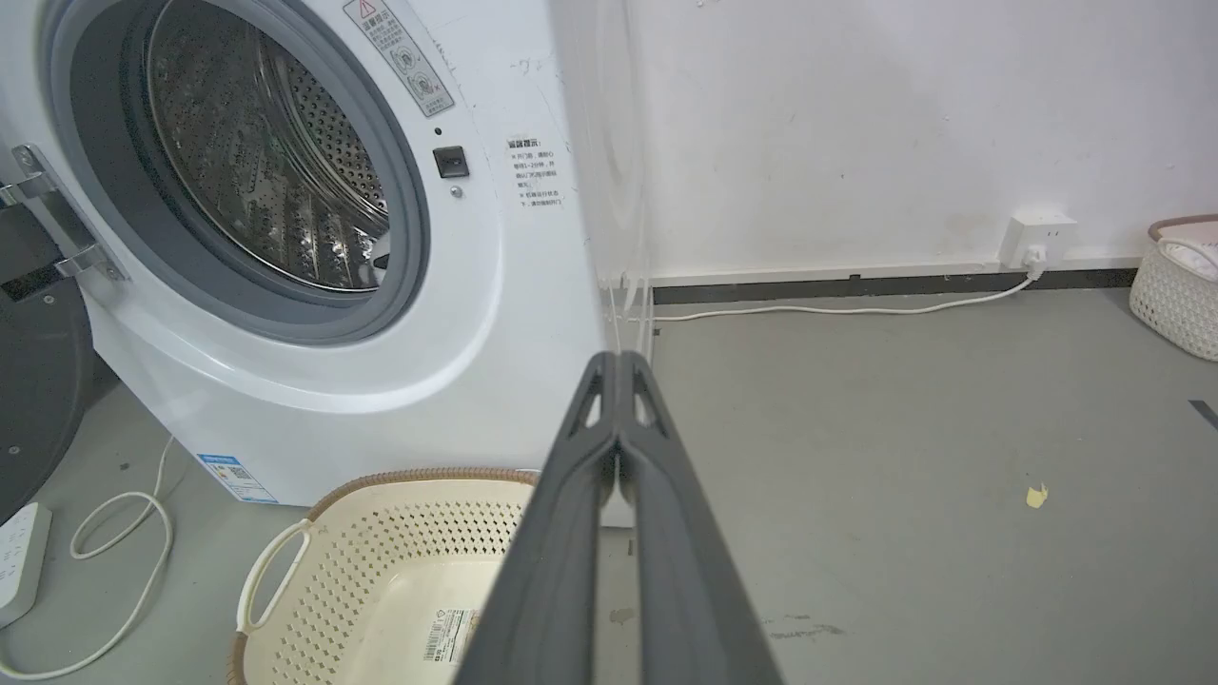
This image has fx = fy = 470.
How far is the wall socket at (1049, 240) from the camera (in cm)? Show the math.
Real size ≈ 11.6 cm
Edge pixels: (1003, 240), (1075, 240)
Size in the image = 1075 - 1003 = 72 px
Distance from the camera = focal length × real size / size in the image = 470 × 11.6 / 72 = 75.7 cm
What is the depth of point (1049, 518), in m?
0.534
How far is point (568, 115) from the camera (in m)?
0.296
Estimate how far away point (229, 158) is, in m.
0.518
